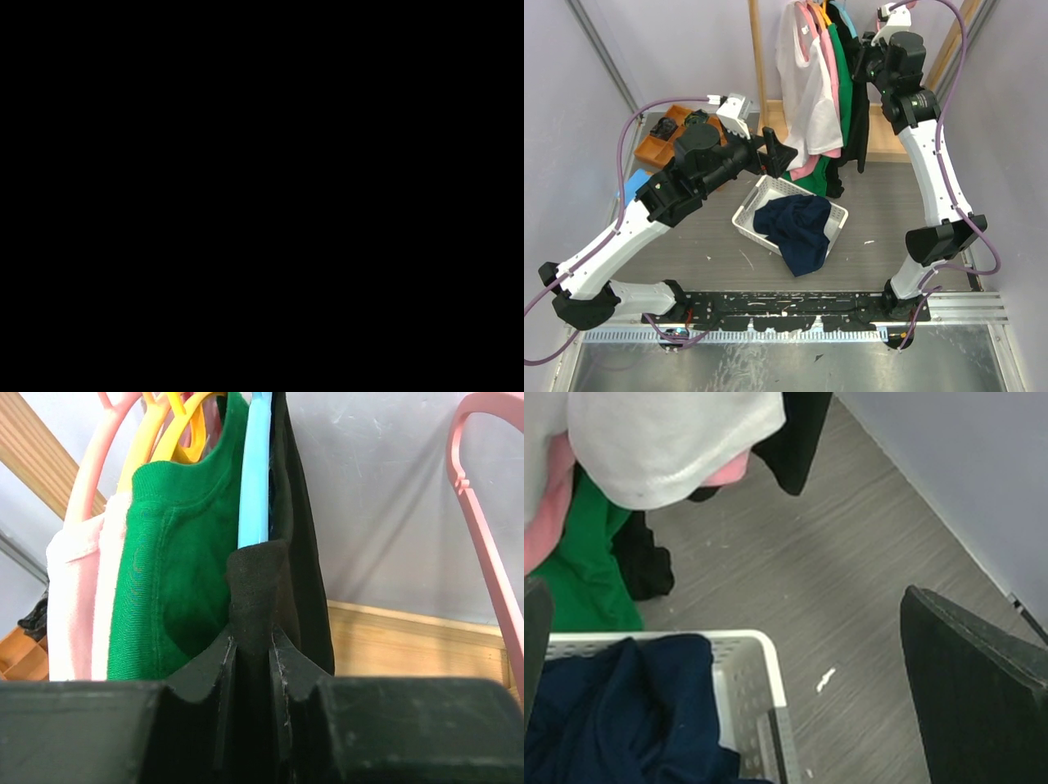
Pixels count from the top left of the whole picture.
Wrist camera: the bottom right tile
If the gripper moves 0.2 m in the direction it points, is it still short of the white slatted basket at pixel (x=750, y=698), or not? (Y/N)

N

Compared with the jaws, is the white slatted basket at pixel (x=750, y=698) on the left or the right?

right

